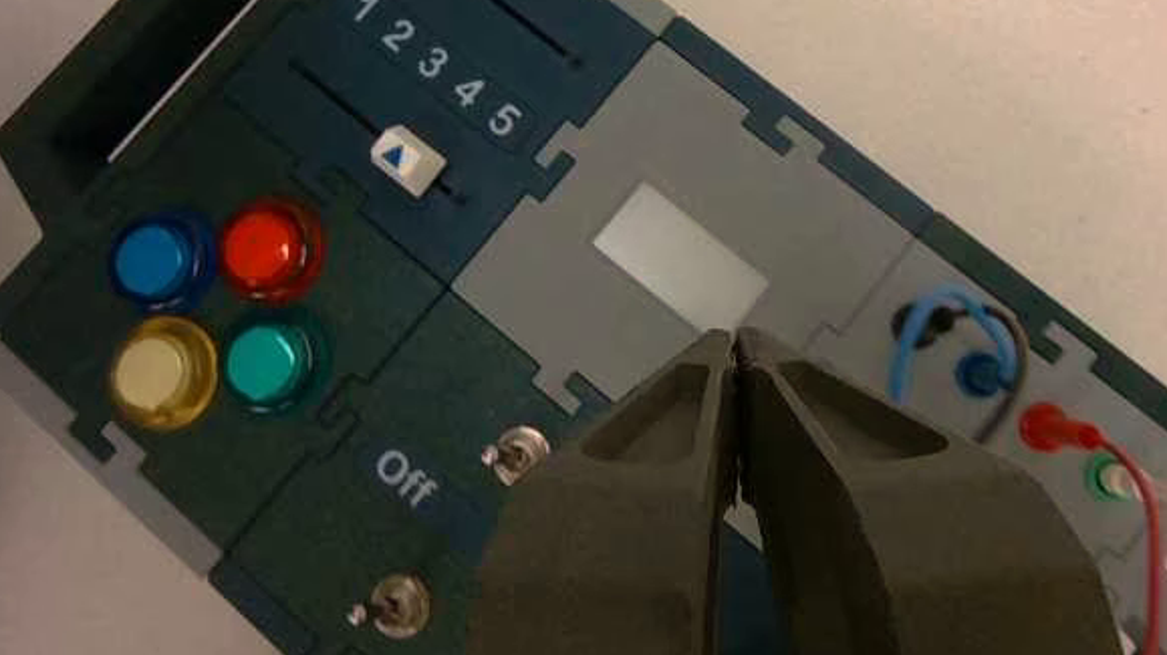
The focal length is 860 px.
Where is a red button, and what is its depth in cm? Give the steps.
Position in the image: (273, 236)
Opposite edges: (272, 200), (272, 301)
Span in the image = 301 - 200 = 101 px
Physical span ≈ 3.0 cm
Distance = focal length * physical span / span in the image = 860 * 3.0 / 101 = 25.5 cm
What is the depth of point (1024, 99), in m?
0.346
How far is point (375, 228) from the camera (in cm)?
25.9
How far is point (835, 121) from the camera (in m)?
0.347
